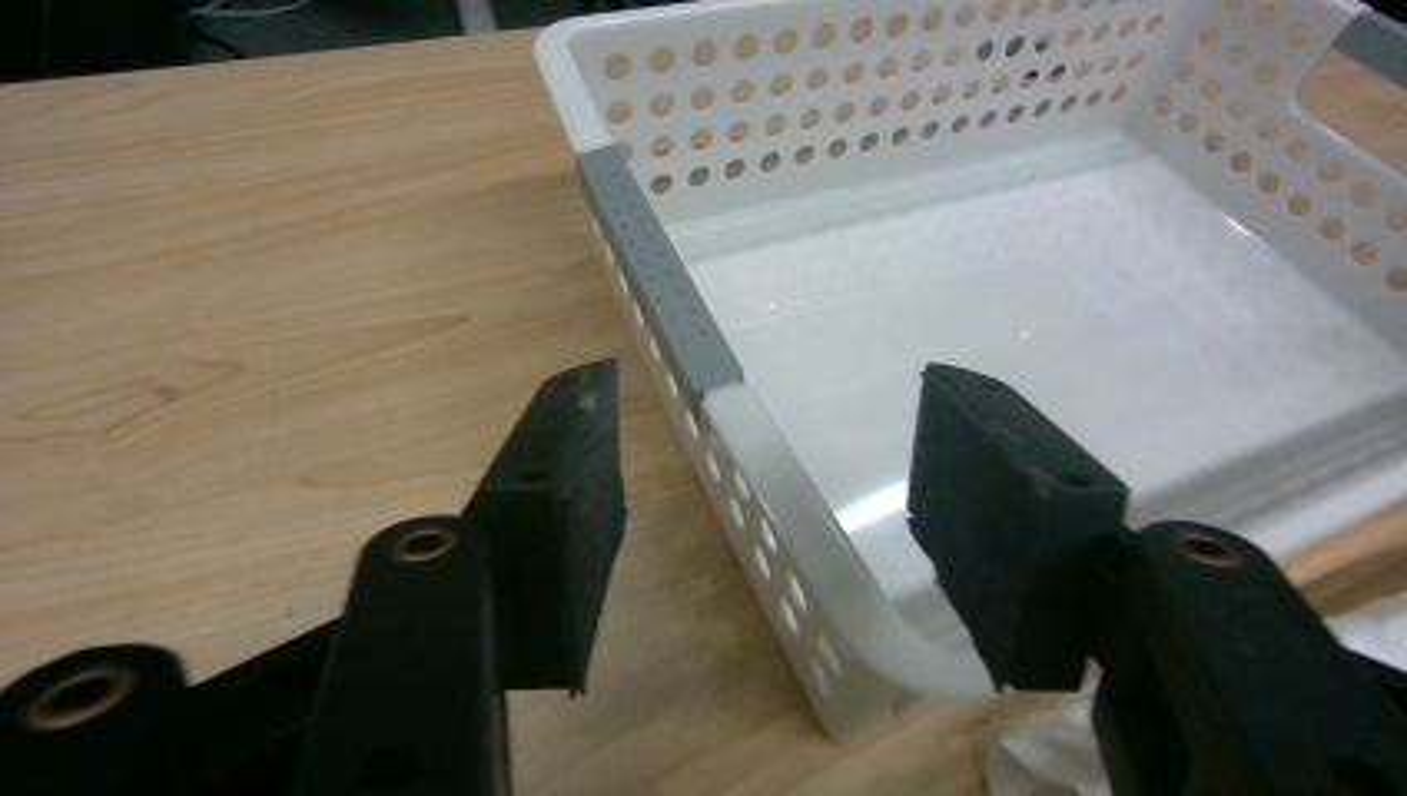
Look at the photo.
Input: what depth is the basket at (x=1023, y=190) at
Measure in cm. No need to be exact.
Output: Roughly 31 cm
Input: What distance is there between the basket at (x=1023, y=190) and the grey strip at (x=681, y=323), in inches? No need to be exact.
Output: Roughly 9 in
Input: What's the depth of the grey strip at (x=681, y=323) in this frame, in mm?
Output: Roughly 146 mm
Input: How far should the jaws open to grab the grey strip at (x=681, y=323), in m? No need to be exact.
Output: Roughly 0.01 m
